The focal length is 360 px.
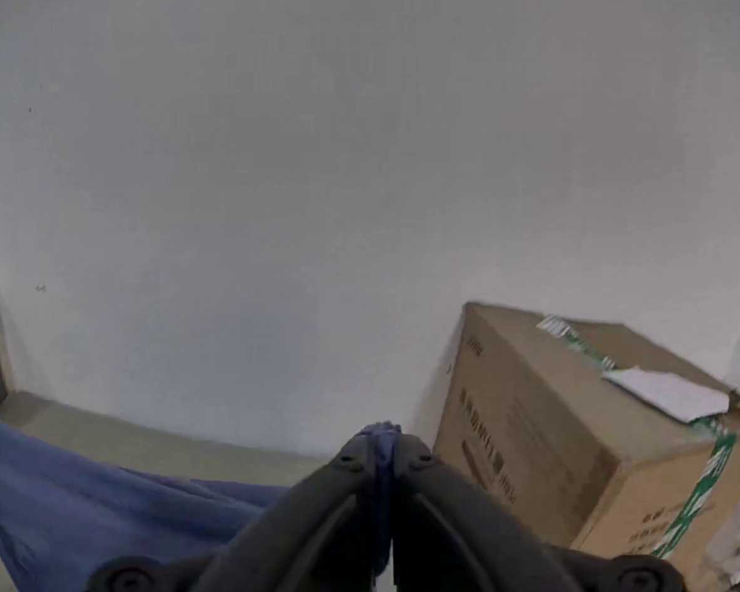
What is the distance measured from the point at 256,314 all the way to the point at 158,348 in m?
0.313

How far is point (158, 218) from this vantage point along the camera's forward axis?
77.8cm

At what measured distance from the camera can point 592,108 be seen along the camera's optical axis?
74.5cm

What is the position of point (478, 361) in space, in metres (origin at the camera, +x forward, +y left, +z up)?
(0.764, -0.243, -0.148)

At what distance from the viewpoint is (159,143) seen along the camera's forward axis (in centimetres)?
73.0

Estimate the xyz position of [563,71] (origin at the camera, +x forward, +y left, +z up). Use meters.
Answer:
(0.719, -0.499, 0.587)

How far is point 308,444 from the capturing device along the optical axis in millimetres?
960

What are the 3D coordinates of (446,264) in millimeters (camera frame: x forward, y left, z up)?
(851, -185, 76)

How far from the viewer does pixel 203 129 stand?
0.732 meters

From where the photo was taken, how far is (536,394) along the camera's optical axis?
51.0 centimetres

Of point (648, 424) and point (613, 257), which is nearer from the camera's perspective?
point (648, 424)

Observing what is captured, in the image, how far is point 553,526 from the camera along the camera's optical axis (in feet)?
1.256

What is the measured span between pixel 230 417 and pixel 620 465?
3.043ft

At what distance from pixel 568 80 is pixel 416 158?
0.481m

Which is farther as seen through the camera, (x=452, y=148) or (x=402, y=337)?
(x=402, y=337)

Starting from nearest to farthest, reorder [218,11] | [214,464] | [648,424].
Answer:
[648,424], [218,11], [214,464]

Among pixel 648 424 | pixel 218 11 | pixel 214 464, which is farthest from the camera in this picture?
pixel 214 464

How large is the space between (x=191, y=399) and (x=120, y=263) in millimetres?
422

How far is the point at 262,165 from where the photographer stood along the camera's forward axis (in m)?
0.767

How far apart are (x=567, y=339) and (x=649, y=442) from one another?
414 mm

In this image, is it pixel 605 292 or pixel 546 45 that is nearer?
pixel 546 45

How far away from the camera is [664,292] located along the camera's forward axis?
887mm

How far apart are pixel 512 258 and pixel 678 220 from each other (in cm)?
62.6
